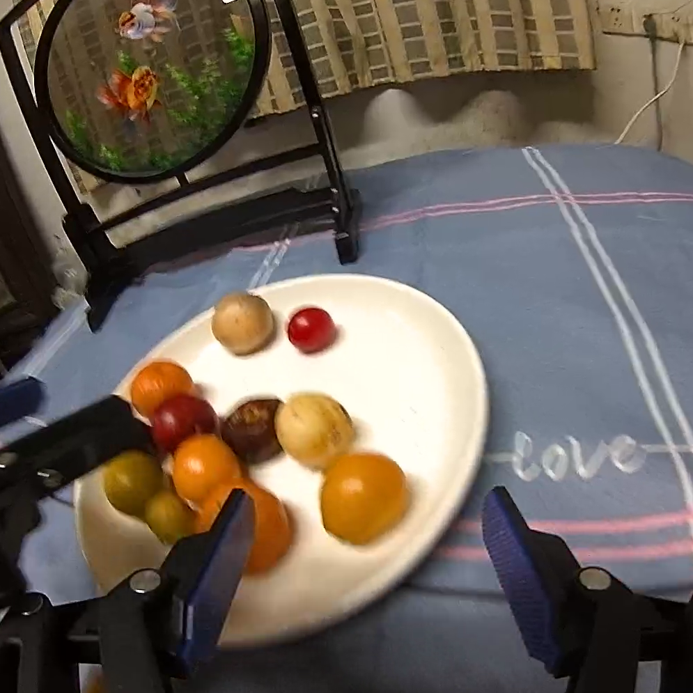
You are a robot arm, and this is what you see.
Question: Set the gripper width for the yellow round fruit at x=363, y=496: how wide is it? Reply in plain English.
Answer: The yellow round fruit at x=363, y=496: about 3.7 cm.

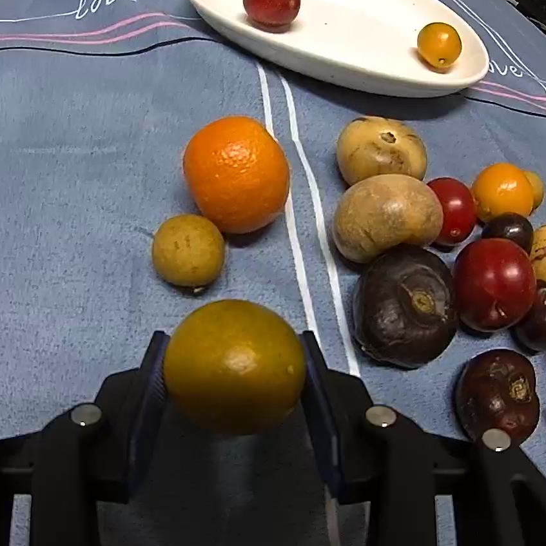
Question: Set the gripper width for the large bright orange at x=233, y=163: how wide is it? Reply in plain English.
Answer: The large bright orange at x=233, y=163: about 3.8 cm.

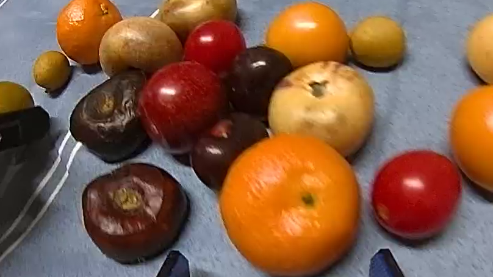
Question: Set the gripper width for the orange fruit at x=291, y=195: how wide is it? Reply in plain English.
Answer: The orange fruit at x=291, y=195: about 4.2 cm.

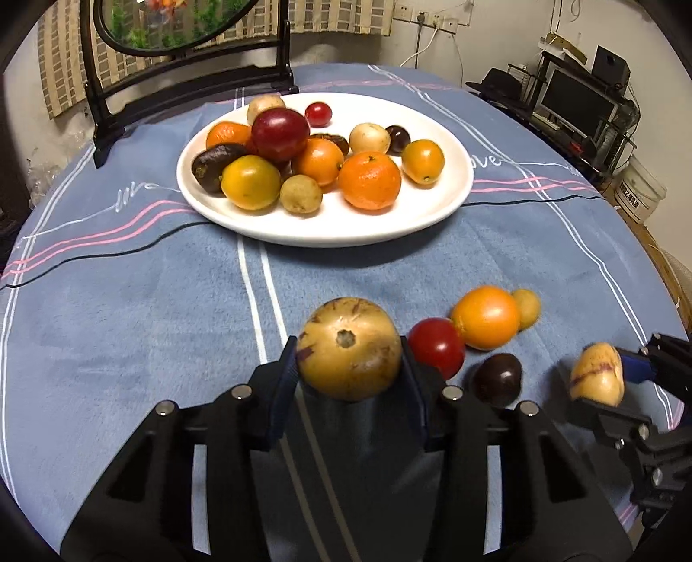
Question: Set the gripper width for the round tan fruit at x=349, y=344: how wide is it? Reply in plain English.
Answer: The round tan fruit at x=349, y=344: about 4.2 cm.

